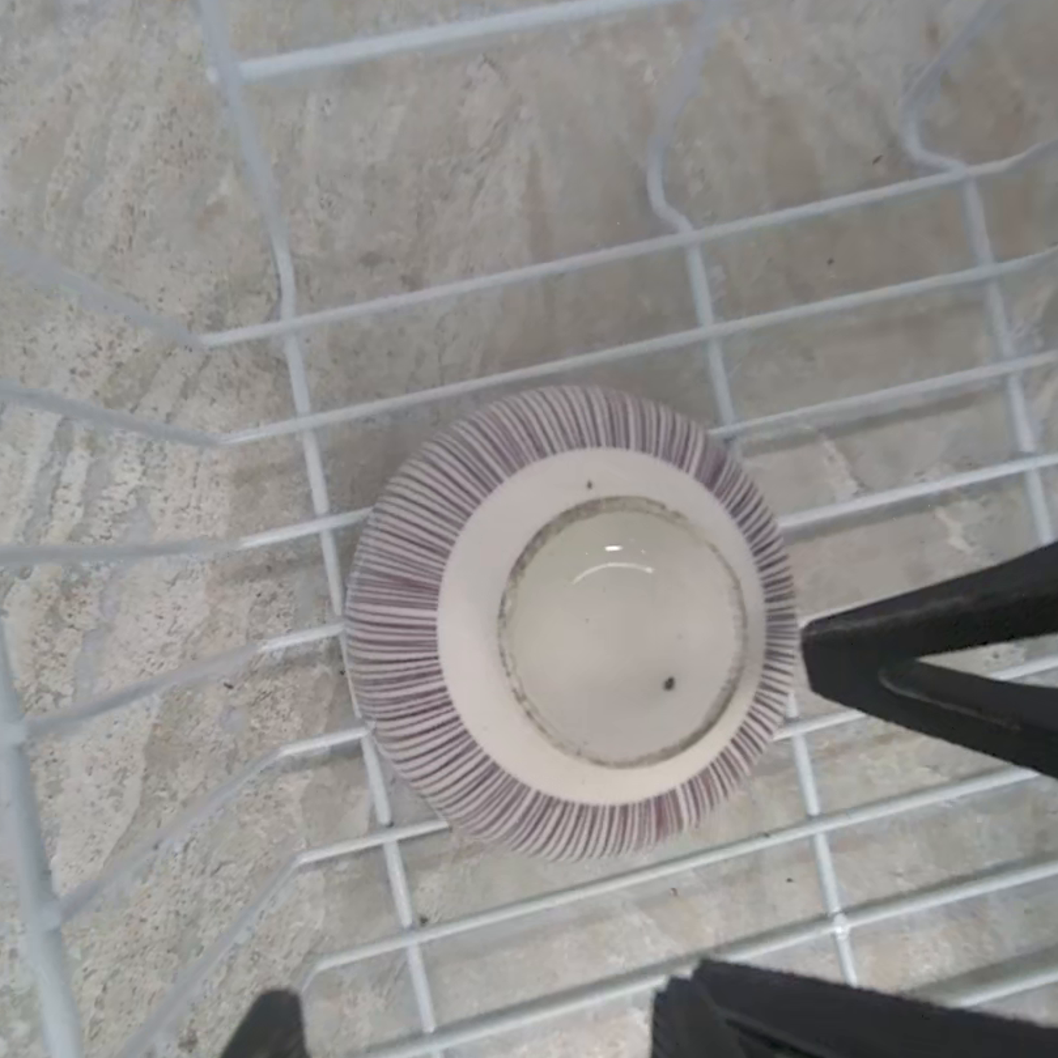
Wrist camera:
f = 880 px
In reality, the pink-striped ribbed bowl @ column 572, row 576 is 10cm wide.
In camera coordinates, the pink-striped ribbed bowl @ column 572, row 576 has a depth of 17cm.
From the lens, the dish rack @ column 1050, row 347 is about 27cm away.
